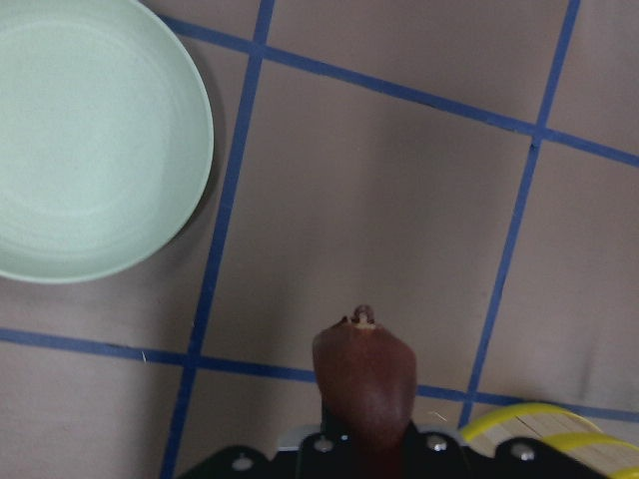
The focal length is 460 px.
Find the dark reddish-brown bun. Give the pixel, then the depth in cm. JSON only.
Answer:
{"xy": [365, 379], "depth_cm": 13.2}

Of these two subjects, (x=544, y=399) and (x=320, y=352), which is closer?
(x=320, y=352)

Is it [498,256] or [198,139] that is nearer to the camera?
[198,139]

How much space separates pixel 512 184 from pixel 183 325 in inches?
11.50

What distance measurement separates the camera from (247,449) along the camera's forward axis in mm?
114

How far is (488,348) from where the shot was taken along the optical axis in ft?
1.327

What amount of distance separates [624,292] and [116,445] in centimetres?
45.6

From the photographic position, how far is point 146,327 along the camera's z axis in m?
0.340

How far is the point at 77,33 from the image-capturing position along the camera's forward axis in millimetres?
305

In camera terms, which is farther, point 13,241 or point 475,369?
point 475,369

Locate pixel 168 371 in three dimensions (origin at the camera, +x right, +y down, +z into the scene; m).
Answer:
(-0.117, 0.100, 0.347)

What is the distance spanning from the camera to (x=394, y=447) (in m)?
0.127

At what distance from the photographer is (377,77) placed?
35.8 cm

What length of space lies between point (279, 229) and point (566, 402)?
31.4 centimetres

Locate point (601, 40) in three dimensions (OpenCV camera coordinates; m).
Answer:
(0.239, -0.171, 0.396)

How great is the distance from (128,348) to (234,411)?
0.309ft

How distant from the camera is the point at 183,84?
0.319 meters

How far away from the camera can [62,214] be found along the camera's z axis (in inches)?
12.49
